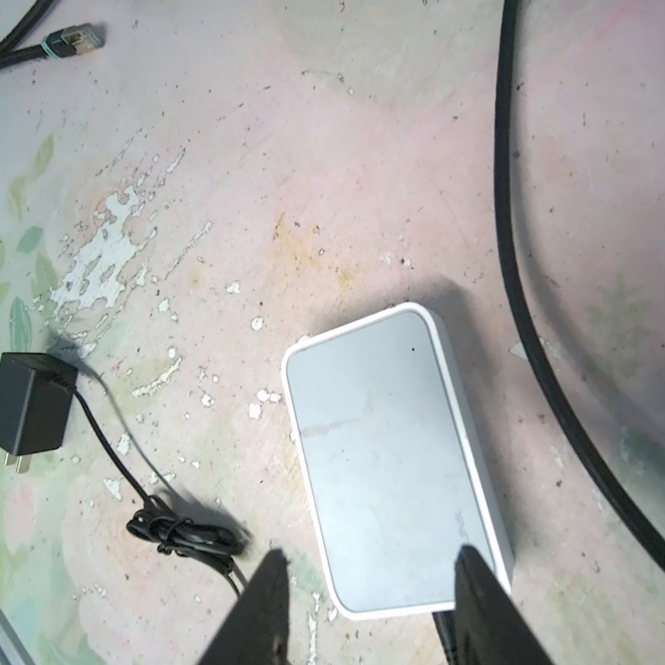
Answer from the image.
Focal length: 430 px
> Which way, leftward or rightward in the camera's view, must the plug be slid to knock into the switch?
Rightward
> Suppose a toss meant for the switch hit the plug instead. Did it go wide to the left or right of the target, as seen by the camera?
Left
